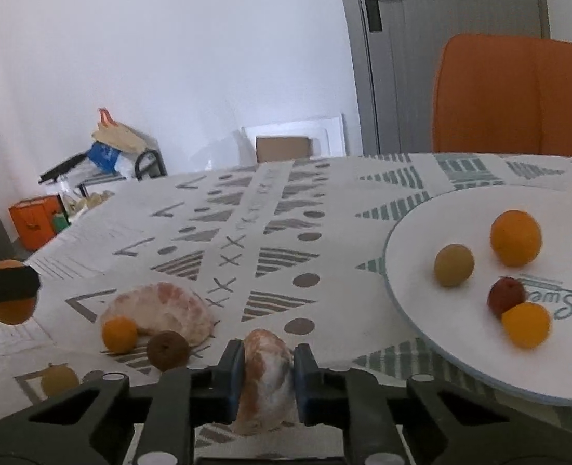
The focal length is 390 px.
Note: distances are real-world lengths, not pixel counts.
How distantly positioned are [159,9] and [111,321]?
179.1 cm

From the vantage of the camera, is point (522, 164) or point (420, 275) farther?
point (522, 164)

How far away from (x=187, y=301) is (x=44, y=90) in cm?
228.0

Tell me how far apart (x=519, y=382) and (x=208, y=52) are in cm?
179.2

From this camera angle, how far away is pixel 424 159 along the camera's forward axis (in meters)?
0.448

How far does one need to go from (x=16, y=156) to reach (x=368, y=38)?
226.6cm

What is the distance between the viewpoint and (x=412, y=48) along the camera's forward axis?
1419mm

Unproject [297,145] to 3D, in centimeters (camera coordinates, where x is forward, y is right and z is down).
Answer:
(169.5, 5.4, -38.7)

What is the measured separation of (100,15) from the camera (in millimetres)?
1601

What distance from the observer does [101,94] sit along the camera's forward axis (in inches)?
71.38

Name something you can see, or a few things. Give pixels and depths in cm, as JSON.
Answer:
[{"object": "yellow-green fruit", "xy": [58, 378], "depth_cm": 19.1}, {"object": "orange chair", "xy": [536, 102], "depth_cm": 60.9}, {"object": "brown fruit", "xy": [168, 349], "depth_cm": 20.8}]

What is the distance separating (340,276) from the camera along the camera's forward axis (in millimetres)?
268

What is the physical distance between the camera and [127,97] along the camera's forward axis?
1797mm

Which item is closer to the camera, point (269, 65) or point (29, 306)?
point (29, 306)

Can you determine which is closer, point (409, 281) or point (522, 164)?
point (409, 281)

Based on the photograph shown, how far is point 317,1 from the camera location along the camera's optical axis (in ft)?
4.644

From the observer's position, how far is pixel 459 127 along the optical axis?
0.602m

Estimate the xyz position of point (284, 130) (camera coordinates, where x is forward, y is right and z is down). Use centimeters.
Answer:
(170.7, -0.5, -45.8)
